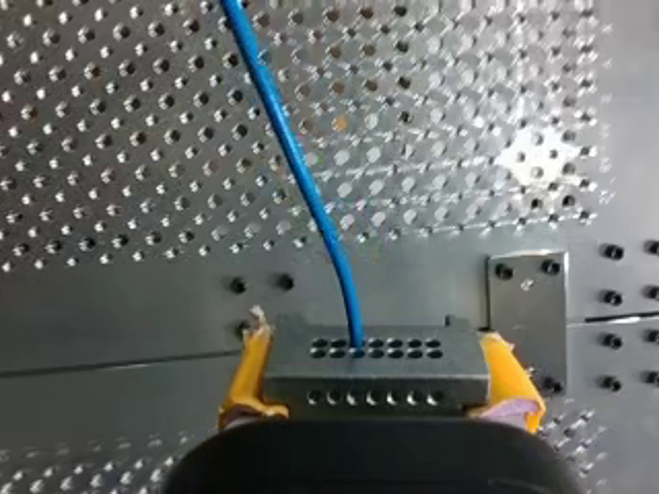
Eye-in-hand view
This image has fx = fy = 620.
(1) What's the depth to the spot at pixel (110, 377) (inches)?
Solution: Roughly 16.1 in.
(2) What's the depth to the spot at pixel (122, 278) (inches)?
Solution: Roughly 15.6 in.
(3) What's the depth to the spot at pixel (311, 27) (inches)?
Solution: Roughly 14.5 in.
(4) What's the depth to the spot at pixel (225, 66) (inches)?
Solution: Roughly 14.6 in.
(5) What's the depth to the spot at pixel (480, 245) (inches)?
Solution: Roughly 15.4 in.
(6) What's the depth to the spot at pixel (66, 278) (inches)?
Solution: Roughly 15.6 in.
